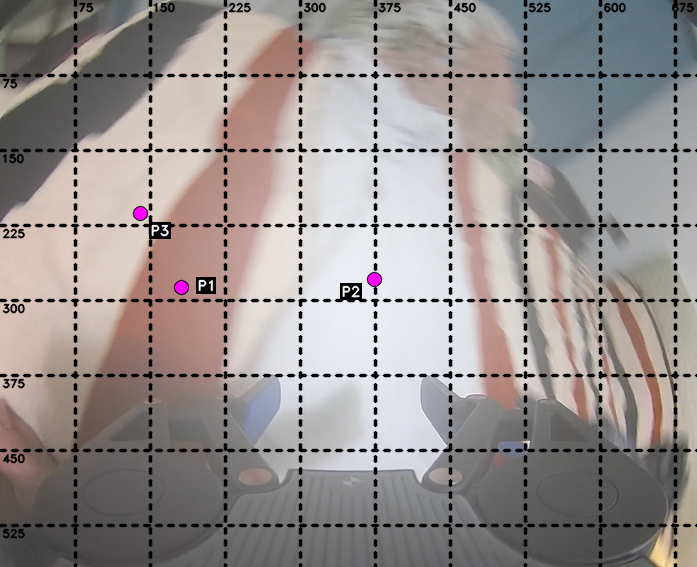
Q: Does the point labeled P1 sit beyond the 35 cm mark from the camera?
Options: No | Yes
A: No
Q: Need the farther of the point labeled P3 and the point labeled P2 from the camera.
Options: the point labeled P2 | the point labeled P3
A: the point labeled P2
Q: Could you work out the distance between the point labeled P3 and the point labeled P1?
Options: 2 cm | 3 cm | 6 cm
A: 6 cm
